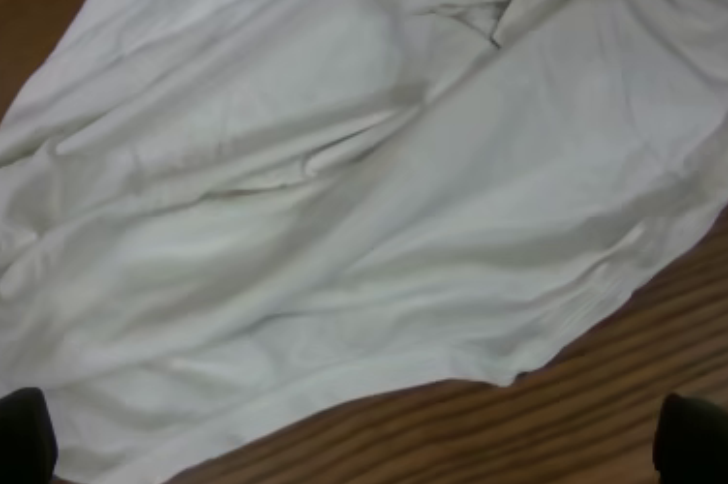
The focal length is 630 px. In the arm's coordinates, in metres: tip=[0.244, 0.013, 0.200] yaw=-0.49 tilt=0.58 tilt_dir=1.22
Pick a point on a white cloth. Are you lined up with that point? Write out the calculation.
White cloth: at (384, 122)
Spot straight below the gripper: (407, 330)
Error right in the image ≈ -0.013 m
Error up in the image ≈ 0.102 m
Image right, in the arm's axes = (cos(yaw), sin(yaw)) = (cos(-0.49), sin(-0.49)) = (0.882, -0.471)
Image up, in the arm's axes = (-sin(yaw), cos(yaw)) = (0.471, 0.882)
Move = error right × image right + error up × image up = -0.013 × (0.882, -0.471) + 0.102 × (0.471, 0.882) = (0.037, 0.096) m
Goal = tip + move = (0.244, 0.013) + (0.037, 0.096) = (0.281, 0.109) m
Distance to move = √(0.037² + 0.096²) = 0.103 m
Lined up (within 0.02 m)? 0.103 ≥ 0.02, so no
